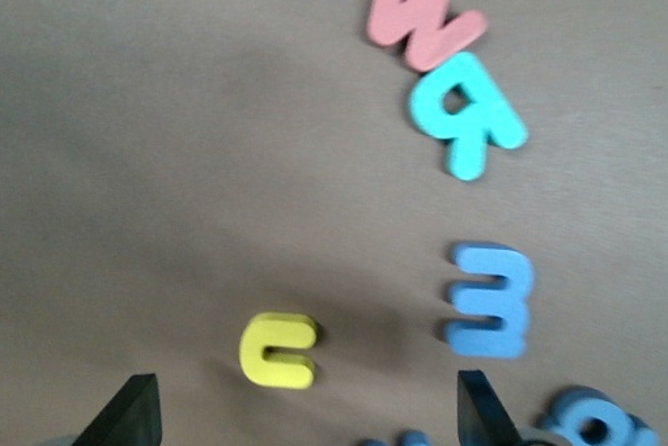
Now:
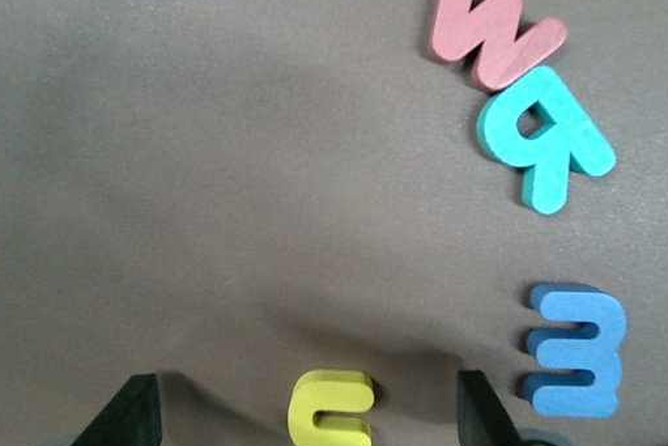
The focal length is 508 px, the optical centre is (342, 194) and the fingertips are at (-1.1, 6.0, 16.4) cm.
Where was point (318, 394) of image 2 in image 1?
[267, 332]
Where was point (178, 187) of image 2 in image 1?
[149, 149]
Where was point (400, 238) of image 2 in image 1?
[341, 199]
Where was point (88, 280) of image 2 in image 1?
[69, 229]
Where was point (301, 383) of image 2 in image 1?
[252, 322]
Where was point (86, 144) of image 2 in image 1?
[70, 109]
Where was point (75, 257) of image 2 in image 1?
[58, 207]
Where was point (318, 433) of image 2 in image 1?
[266, 365]
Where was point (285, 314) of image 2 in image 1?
[241, 263]
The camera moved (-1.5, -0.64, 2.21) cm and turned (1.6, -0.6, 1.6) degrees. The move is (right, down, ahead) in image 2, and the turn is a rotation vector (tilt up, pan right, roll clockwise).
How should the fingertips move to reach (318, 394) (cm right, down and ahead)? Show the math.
Match in image 1: (267, 332)
Lens distortion: small
Without the rotation = (267, 332) rotated by (-1.6, 0.6, -1.6) degrees = (276, 349)
Parallax in y = 349 - 394 = -45 px
Pixels from centre = 349 - 194 = 155 px
Depth = (focal length · move down - pixels from centre · move ahead) / parallax = (508 · (-0.64) - 155 · 2.21) / (-45) = (-325.12 - 342.55) / (-45) = -667.67 / (-45) = 14.8 cm
Right of the camera = (x - centre x) · depth / focal length = (318 - 342) · 14.8 / 508 = -0.7 cm
Down from the camera = (y - centre y) · depth / focal length = (394 - 194) · 14.8 / 508 = 5.8 cm
Offset = (right, down, depth) - fingertips = (-0.7, 5.8, 14.8) - (-1.1, 6.0, 16.4) = (0.4, -0.2, -1.6) cm
Between the fingers? yes
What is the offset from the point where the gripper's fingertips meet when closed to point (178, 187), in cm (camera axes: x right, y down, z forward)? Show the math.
Match in image 1: (149, 149)
Lens distortion: small
Without the rotation = (149, 149) rotated by (-1.6, 0.6, -1.6) degrees = (154, 169)
Parallax in x = 154 - 178 = -24 px
Pixels from centre = 154 - 342 = -188 px
Depth = (focal length · move right - pixels from centre · move ahead) / parallax = (508 · (-1.5) - (-188) · 2.21) / (-24) = (-762 - (-415.48)) / (-24) = -346.52 / (-24) = 14.4 cm
Right of the camera = (x - centre x) · depth / focal length = (178 - 342) · 14.4 / 508 = -4.6 cm
Down from the camera = (y - centre y) · depth / focal length = (187 - 194) · 14.4 / 508 = -0.2 cm
Offset = (right, down, depth) - fingertips = (-4.6, -0.2, 14.4) - (-1.1, 6.0, 16.4) = (-3.5, -6.2, -2.0) cm
Between the fingers? no
